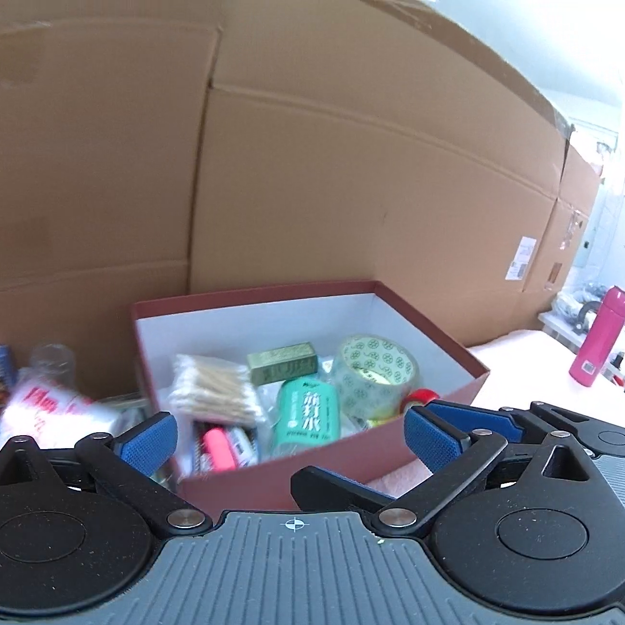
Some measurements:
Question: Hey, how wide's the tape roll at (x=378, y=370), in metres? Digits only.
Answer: 0.082

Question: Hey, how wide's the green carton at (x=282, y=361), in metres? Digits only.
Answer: 0.030

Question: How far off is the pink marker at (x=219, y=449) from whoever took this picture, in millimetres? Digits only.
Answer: 266

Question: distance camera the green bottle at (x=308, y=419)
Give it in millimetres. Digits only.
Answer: 288

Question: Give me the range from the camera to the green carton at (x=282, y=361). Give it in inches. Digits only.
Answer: 12.5

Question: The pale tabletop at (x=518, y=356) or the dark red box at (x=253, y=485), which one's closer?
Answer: dark red box

